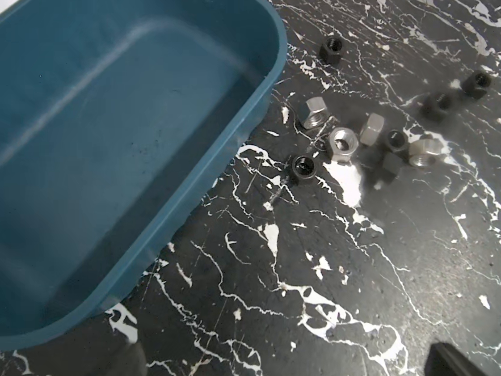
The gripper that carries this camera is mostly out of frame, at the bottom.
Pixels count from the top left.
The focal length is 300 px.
Input: fingertips—the black nut at pixel (334, 44) distance?
Output: Distance from the fingertips to the black nut at pixel (334, 44): 258mm.
